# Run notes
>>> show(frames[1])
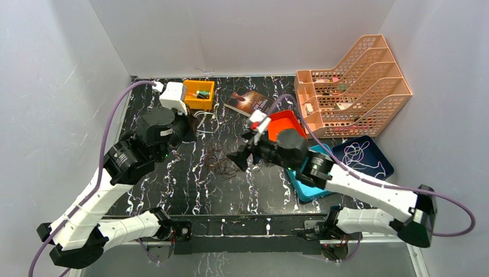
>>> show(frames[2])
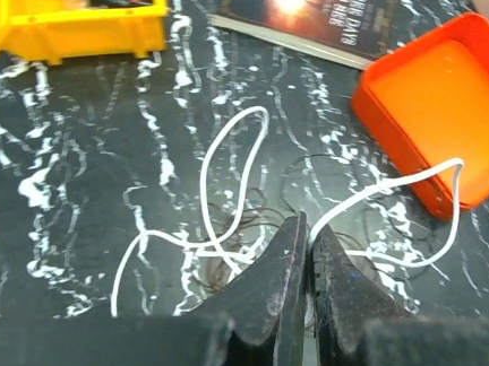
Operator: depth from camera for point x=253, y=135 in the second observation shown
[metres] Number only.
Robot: 0.539
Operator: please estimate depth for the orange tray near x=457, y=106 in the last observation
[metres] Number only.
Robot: 0.557
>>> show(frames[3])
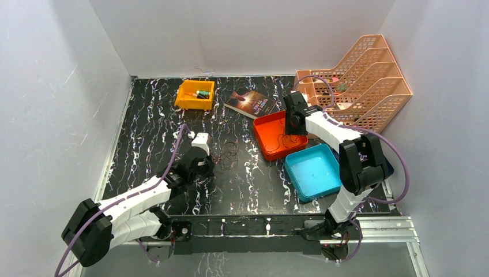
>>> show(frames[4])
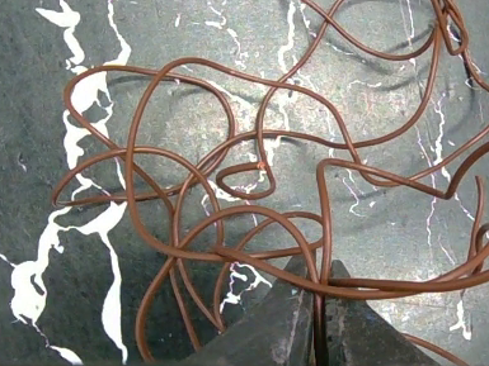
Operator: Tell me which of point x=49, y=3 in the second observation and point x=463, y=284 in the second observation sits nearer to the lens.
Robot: point x=463, y=284 in the second observation
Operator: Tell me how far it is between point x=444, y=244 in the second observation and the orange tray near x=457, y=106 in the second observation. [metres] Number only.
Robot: 0.171
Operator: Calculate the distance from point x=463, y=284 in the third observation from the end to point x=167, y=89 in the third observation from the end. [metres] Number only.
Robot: 0.382
